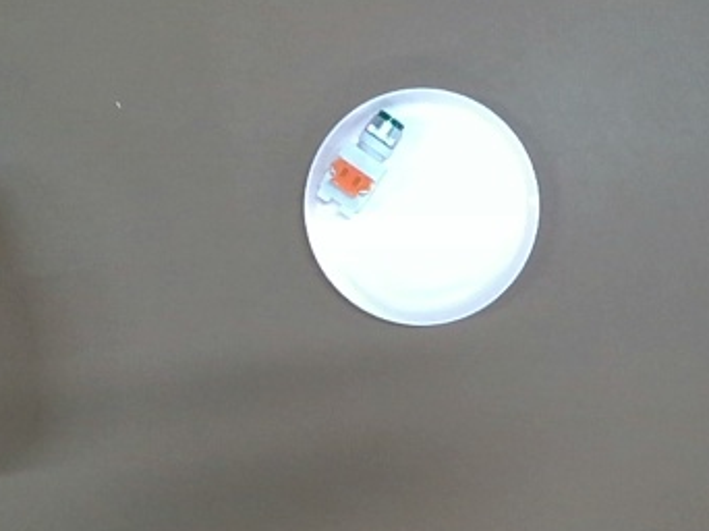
**Ignore everything else; how wide is the pink plate?
1) 185mm 2) 290mm 3) 119mm 4) 453mm**
1

**How far away from the viewer does the pink plate sit?
1) 1089mm 2) 1834mm 3) 384mm 4) 647mm**
4

